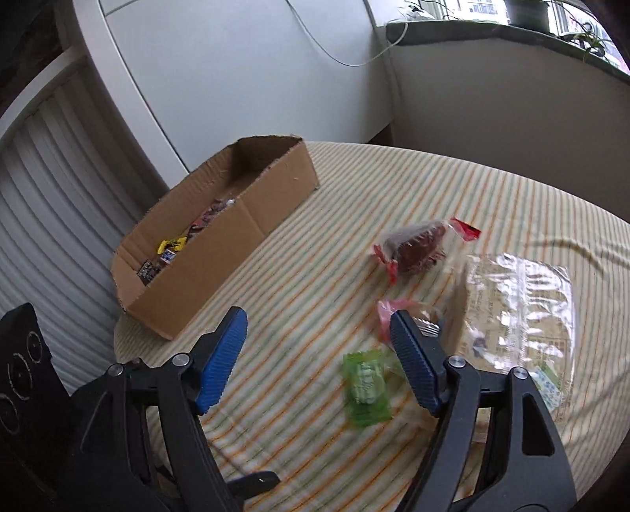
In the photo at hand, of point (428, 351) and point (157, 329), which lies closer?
point (428, 351)

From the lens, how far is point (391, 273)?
15.4 cm

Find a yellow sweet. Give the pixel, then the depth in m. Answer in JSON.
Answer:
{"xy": [171, 244], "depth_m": 0.284}

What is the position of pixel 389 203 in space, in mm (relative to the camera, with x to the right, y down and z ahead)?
(72, -46, 229)

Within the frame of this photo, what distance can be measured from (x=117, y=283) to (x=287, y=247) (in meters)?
0.194

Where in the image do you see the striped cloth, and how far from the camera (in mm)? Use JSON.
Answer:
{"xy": [299, 284], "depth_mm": 199}

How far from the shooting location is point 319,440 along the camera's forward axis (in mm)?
113

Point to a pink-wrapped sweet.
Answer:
(384, 316)

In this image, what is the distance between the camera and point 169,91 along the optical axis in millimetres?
241

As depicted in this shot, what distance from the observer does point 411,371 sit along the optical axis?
7.8 cm

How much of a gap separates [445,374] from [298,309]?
13.2cm

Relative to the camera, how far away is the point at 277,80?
360 millimetres

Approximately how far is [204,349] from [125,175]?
17.29 inches

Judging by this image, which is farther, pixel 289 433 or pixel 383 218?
pixel 383 218

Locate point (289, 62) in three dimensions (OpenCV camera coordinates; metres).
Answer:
(-0.051, -0.353, 0.356)

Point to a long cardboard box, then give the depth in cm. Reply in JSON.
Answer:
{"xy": [252, 225], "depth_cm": 22.9}

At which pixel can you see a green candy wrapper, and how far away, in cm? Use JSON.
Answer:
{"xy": [366, 388], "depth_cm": 12.4}

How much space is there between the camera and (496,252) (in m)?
0.154

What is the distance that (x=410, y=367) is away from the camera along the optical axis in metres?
0.080

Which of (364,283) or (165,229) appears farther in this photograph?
(165,229)

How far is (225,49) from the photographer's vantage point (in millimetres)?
267

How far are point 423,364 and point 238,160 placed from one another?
37.2cm
